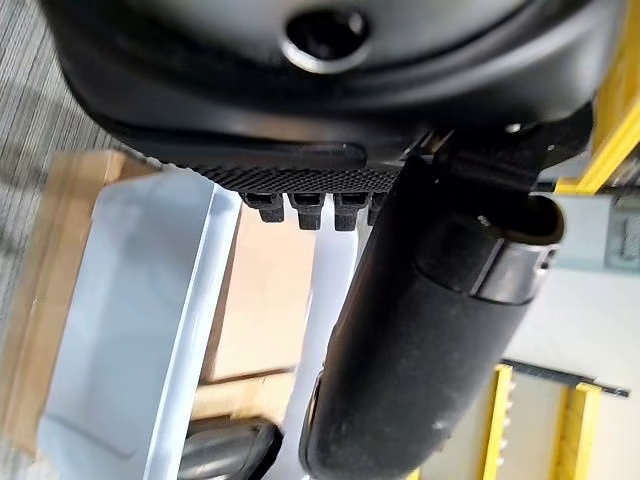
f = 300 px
Query: quick q: the point at column 258, row 177 under 0.03 m from the cam? (Y/N)
Result: N.
Query: Find the distance between the point at column 258, row 177 and the point at column 502, row 340.
Result: 0.071 m.
Query: If I'm looking through this camera, how far away is the point at column 275, row 414?
Result: 0.516 m.
